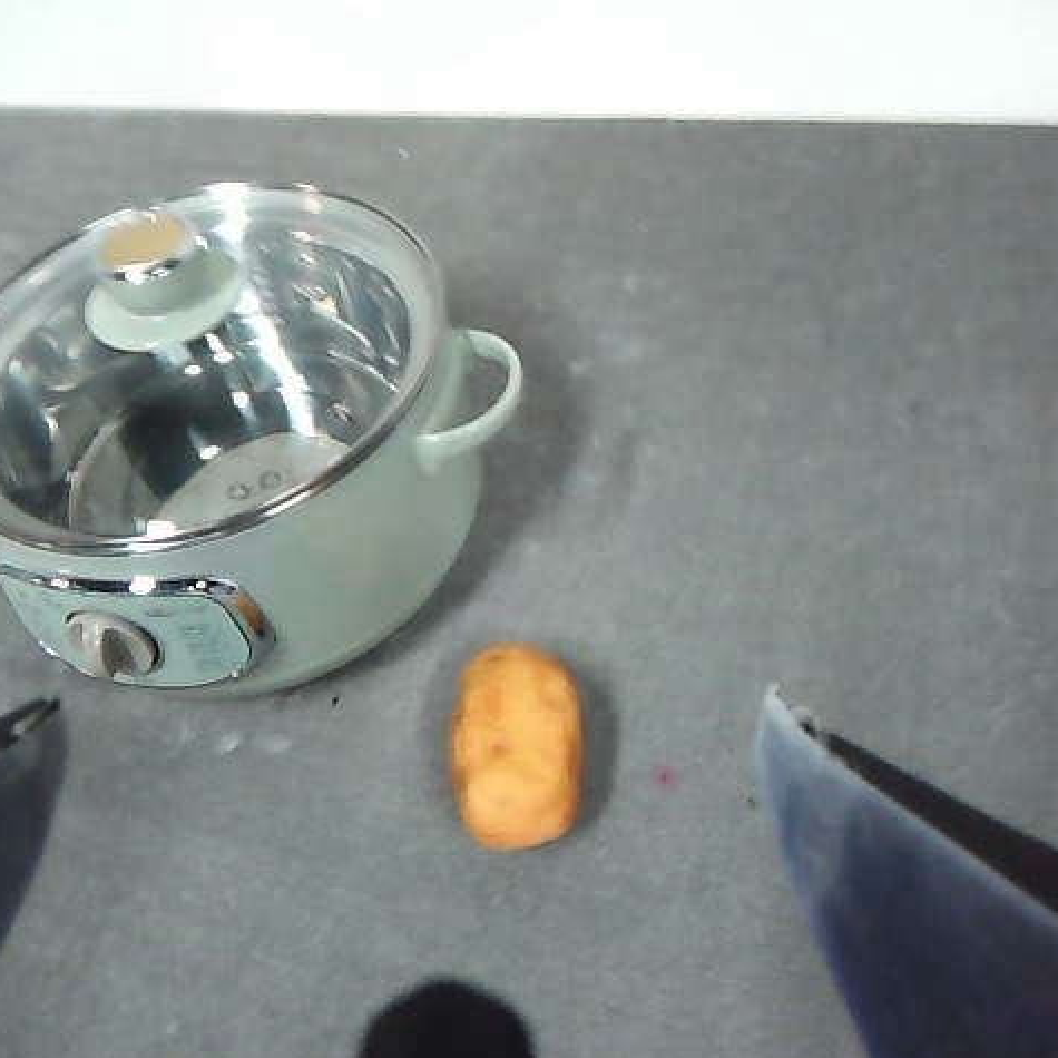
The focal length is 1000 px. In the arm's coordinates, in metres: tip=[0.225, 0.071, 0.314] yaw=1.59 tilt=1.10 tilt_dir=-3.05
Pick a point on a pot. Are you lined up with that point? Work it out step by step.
Pot: pixel (281, 569)
Where the gripper would land if lowered straight down: below the picture
Gap right in the picture: about -0.086 m
Gap up in the picture: about 0.188 m
Picture right, in the arm's axes = (cos(yaw), sin(yaw)) = (cos(1.59), sin(1.59)) = (-0.019, 1.000)
Picture up, in the arm's axes = (-sin(yaw), cos(yaw)) = (-1.000, -0.019)
Move = gap right * picture right + gap up * picture up = -0.086 * (-0.019, 1.000) + 0.188 * (-1.000, -0.019) = (-0.186, -0.090) m
Goal = tip + move = (0.225, 0.071) + (-0.186, -0.090) = (0.039, -0.019) m
Distance to move = sqrt((-0.186)^2 + (-0.090)^2) = 0.207 m
Lined up (within 0.02 m)? 0.207 >= 0.02, so no
